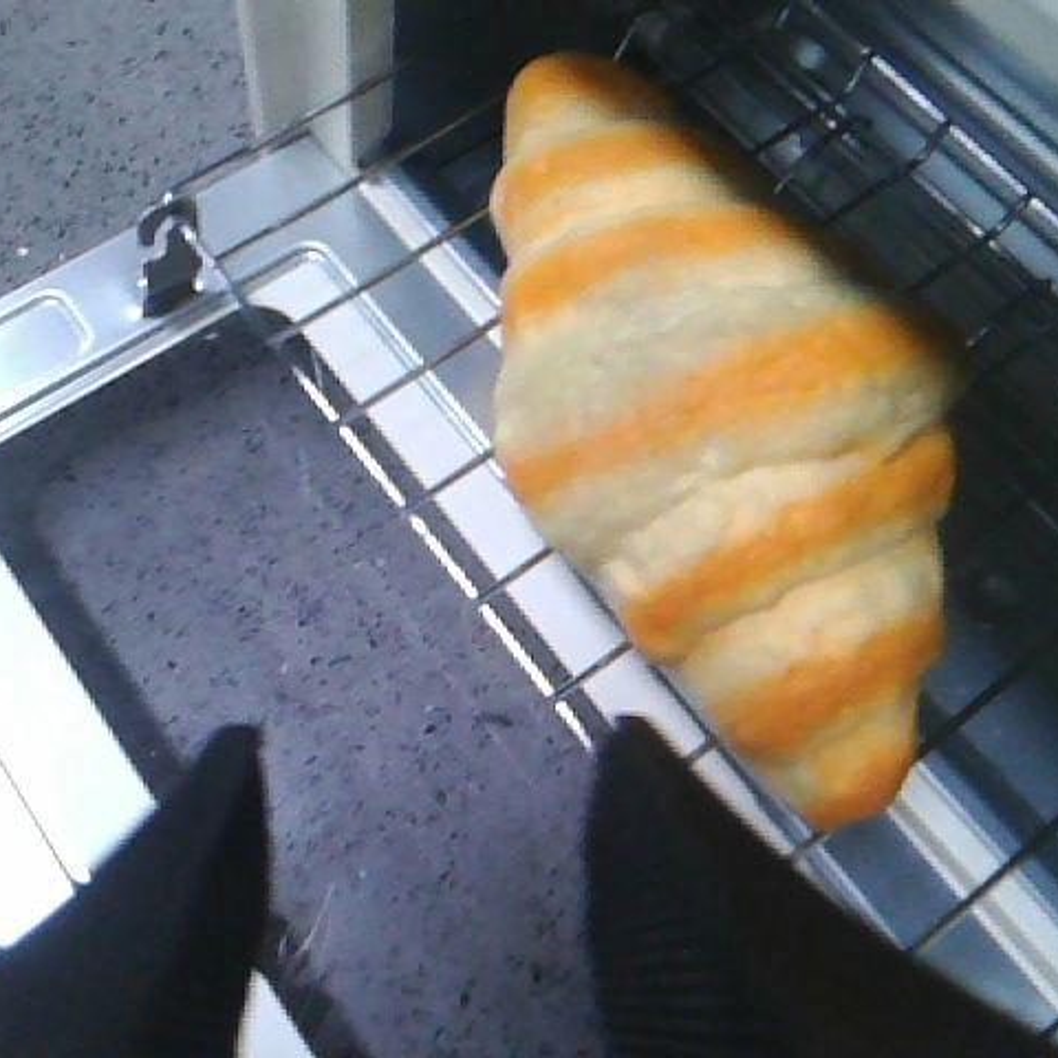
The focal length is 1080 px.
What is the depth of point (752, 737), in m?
0.177
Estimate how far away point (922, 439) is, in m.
0.171
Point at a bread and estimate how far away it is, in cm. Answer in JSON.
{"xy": [724, 441], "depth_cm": 16.7}
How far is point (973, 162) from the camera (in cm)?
27.8
